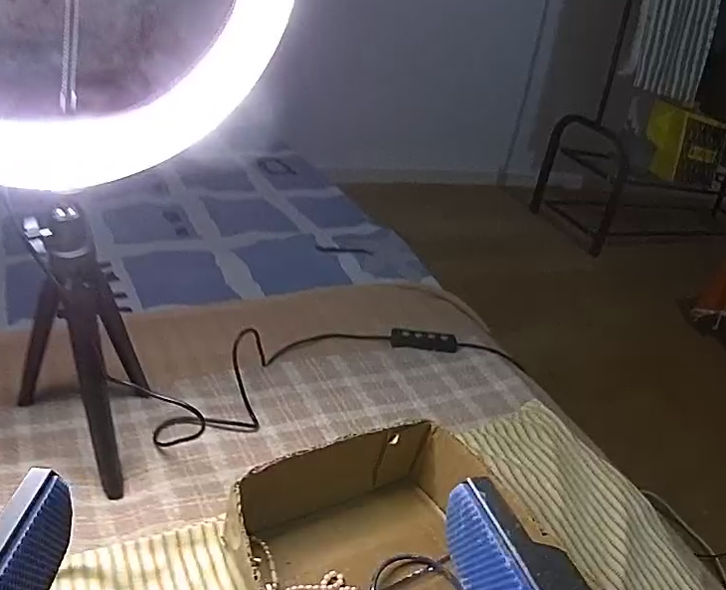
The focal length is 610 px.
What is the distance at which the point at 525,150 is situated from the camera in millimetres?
2290

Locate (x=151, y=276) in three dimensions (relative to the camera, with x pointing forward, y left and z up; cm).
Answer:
(67.8, 24.3, 2.3)

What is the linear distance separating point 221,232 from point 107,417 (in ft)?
1.48

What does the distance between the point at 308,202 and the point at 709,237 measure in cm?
222.7

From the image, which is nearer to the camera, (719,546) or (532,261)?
(719,546)

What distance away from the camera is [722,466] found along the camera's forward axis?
3.637 ft

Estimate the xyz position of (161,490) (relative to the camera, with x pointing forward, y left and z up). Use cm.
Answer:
(40.8, 14.2, -14.1)

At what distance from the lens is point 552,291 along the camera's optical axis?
64.10 inches

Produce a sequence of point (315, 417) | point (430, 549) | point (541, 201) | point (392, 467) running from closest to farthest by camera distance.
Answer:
point (430, 549)
point (392, 467)
point (315, 417)
point (541, 201)

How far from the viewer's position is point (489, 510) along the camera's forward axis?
10.3 cm

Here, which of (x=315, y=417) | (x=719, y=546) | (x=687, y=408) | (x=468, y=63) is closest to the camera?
(x=315, y=417)

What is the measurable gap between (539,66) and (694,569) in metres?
2.02

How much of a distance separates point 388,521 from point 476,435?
13.7cm

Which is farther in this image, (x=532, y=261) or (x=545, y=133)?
(x=545, y=133)

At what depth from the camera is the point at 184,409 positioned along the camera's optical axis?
48.3 cm

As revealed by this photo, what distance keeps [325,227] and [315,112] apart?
3.405ft

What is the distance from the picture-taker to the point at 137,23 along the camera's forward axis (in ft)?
0.96

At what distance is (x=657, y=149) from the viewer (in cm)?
203.5

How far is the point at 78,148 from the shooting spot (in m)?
0.31

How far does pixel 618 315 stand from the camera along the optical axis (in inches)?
62.63

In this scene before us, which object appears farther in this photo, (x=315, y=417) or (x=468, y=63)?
(x=468, y=63)

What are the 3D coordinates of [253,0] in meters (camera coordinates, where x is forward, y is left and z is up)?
(0.313, 0.056, 0.166)

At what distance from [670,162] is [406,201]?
1013 millimetres
